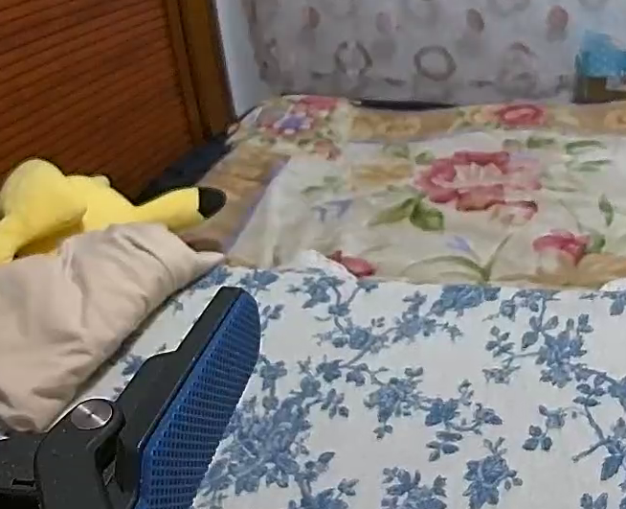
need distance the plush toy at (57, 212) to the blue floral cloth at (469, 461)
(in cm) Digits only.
65.7
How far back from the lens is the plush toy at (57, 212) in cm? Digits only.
77.0
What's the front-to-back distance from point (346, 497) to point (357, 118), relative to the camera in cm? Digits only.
119.1
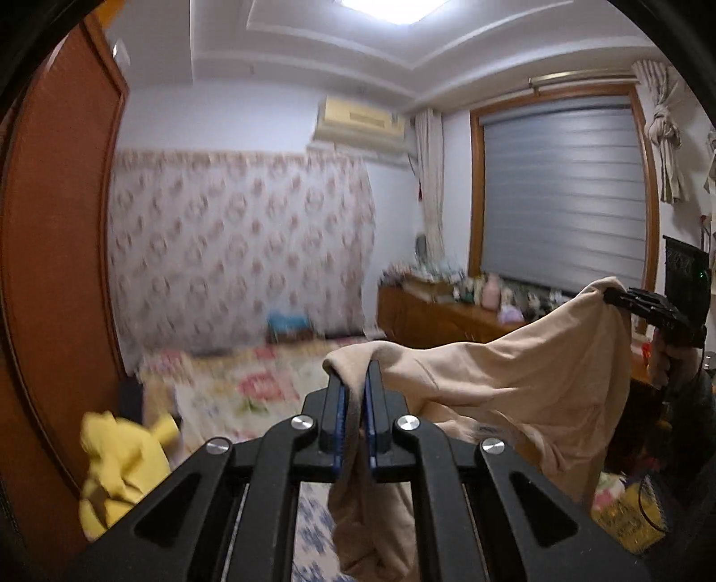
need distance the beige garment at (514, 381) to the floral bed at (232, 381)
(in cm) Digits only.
131.2
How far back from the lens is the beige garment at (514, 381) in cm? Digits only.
15.8
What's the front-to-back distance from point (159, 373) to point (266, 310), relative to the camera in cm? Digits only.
110.2
